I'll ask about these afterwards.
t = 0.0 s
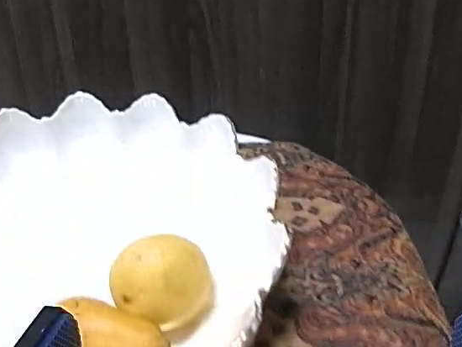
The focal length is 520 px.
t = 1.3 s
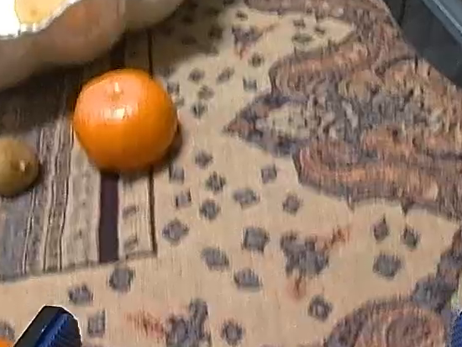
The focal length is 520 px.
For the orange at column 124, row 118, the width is 4.5cm.
